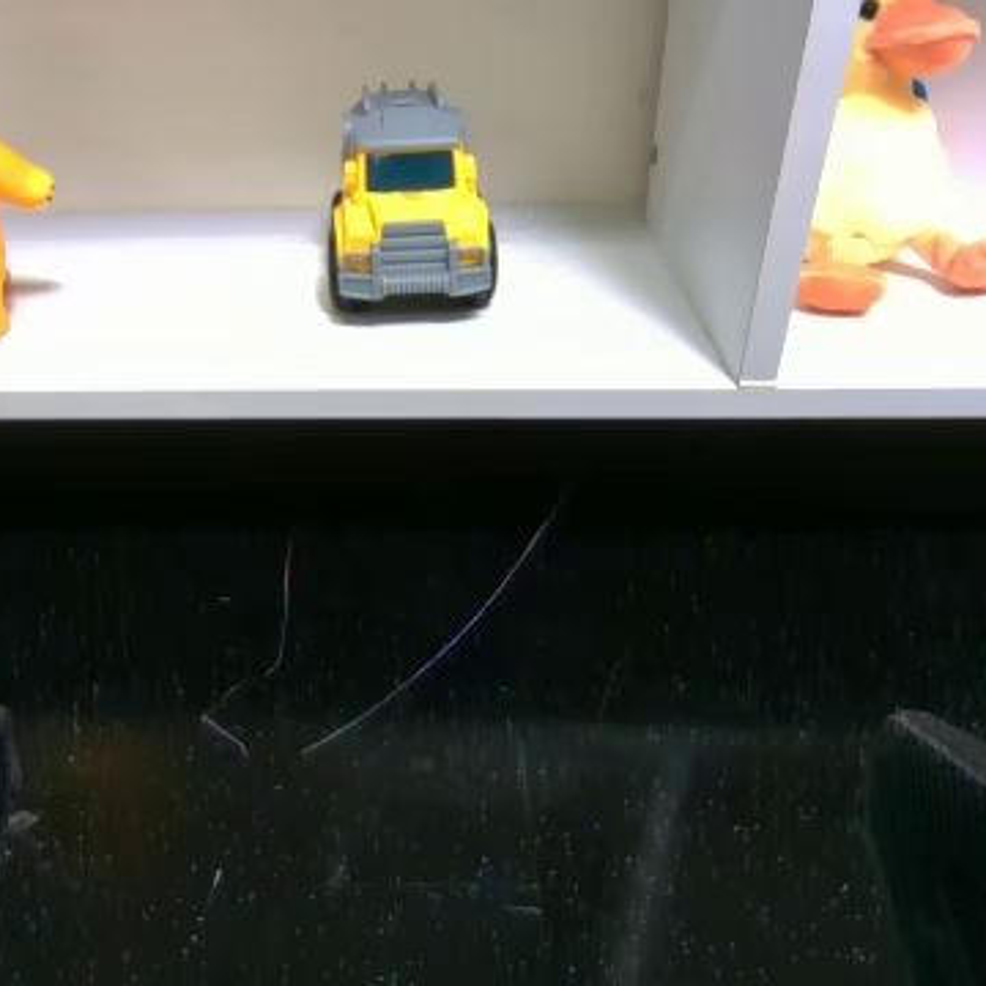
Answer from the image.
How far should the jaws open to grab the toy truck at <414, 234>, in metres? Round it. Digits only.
0.05
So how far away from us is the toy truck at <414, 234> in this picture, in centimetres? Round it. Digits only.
32
